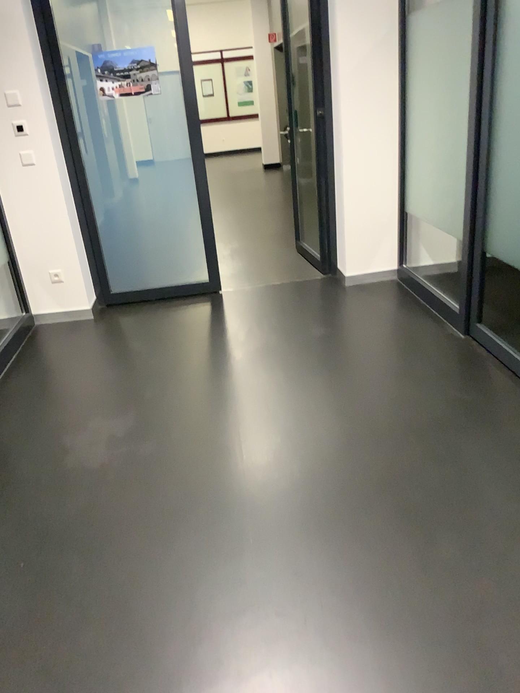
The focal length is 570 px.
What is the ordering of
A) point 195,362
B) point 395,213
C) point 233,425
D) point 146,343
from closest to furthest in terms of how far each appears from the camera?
point 233,425, point 195,362, point 146,343, point 395,213

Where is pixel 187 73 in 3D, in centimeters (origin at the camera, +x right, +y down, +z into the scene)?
(-49, -181, 392)

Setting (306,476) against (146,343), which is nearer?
(306,476)

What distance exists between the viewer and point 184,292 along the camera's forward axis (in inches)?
175

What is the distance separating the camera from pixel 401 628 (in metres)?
1.60

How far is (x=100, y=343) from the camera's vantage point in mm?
3715

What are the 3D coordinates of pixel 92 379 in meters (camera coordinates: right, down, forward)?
(-0.95, 0.23, 3.26)

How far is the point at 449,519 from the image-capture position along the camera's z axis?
1971mm

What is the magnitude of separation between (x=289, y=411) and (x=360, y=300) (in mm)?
1537

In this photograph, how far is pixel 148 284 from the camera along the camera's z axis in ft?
14.6

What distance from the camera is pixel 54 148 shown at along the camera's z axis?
3768 millimetres

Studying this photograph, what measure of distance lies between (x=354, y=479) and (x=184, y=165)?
2.79 m

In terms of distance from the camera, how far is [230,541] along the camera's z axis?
77.6 inches

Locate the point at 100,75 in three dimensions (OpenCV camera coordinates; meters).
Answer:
(-1.06, -1.77, 3.86)

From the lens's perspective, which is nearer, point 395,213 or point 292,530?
point 292,530

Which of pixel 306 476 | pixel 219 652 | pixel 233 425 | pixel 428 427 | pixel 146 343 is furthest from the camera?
pixel 146 343

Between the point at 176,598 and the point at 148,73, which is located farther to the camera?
the point at 148,73

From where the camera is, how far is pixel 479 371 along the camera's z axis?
2.95 meters

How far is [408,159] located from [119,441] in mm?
2842

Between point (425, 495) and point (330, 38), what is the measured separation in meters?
3.09

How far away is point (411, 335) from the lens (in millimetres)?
3406

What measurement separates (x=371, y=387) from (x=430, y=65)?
2.15 metres

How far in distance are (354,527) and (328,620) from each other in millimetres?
386
